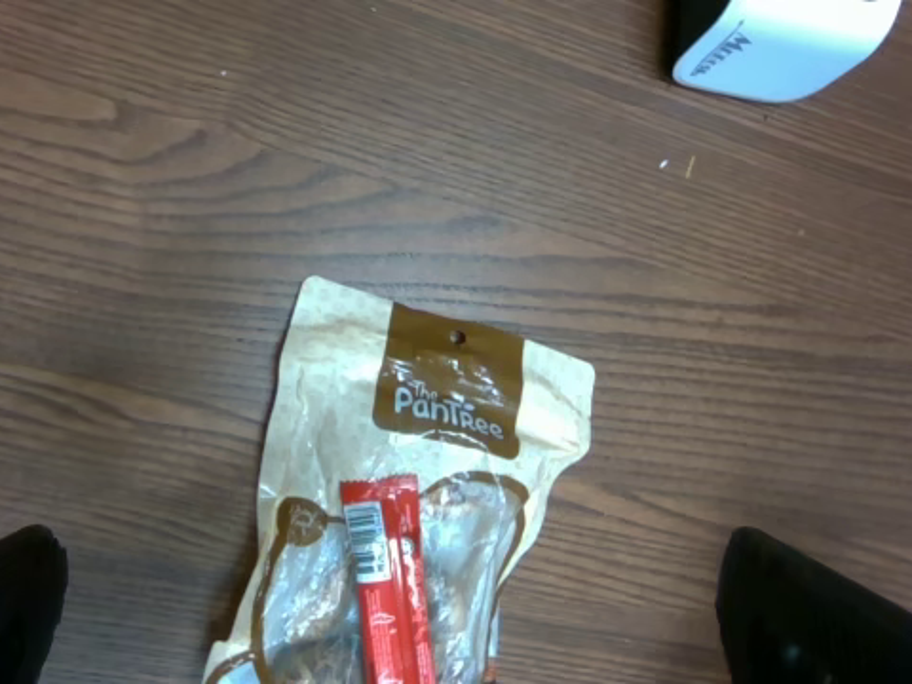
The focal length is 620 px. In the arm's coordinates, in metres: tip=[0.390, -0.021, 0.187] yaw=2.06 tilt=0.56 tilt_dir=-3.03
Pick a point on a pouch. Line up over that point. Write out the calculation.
Pouch: at (428, 411)
Spot straight below the gripper: (287, 446)
Offset right in the image ~ 0.061 m
Offset up in the image ~ 0.016 m
Image right, in the arm's axes = (cos(yaw), sin(yaw)) = (cos(2.06), sin(2.06)) = (-0.470, 0.883)
Image up, in the arm's axes = (-sin(yaw), cos(yaw)) = (-0.883, -0.470)
Move = offset right * image right + offset up * image up = 0.061 * (-0.470, 0.883) + 0.016 * (-0.883, -0.470) = (-0.043, 0.046) m
New position = tip + move = (0.390, -0.021) + (-0.043, 0.046) = (0.347, 0.025) m
Length of the move = sqrt((-0.043)**2 + 0.046**2) = 0.063 m
Already lined up (within 0.02 m)? 0.063 >= 0.02, so no
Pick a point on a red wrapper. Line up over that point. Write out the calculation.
Red wrapper: at (390, 589)
Spot straight below the gripper: (287, 446)
Offset right in the image ~ 0.044 m
Offset up in the image ~ -0.058 m
Image right, in the arm's axes = (cos(yaw), sin(yaw)) = (cos(2.06), sin(2.06)) = (-0.470, 0.883)
Image up, in the arm's axes = (-sin(yaw), cos(yaw)) = (-0.883, -0.470)
Move = offset right * image right + offset up * image up = 0.044 * (-0.470, 0.883) + (-0.058) * (-0.883, -0.470) = (0.031, 0.066) m
New position = tip + move = (0.390, -0.021) + (0.031, 0.066) = (0.421, 0.045) m
Length of the move = sqrt(0.031**2 + 0.066**2) = 0.073 m
Already lined up (within 0.02 m)? 0.073 >= 0.02, so no
